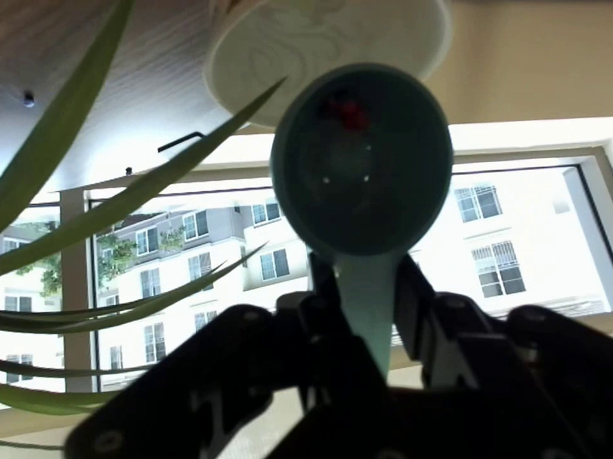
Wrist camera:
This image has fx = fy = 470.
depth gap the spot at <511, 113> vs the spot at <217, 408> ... 0.899 m
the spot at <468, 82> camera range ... 0.991 m
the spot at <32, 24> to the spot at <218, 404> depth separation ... 0.173 m
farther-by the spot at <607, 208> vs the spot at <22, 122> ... 0.847 m
